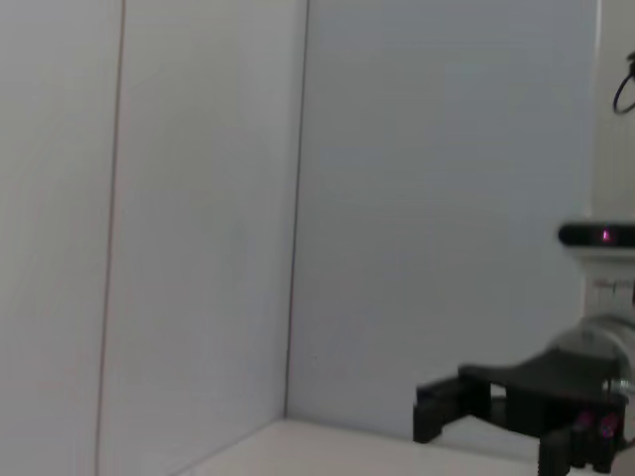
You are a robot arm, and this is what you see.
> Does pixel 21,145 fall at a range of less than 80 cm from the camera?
Yes.
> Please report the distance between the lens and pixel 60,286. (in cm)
It's 45.8 cm away.
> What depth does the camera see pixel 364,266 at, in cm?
It's roughly 82.5 cm from the lens.
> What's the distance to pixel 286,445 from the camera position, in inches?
Maybe 30.2 in.
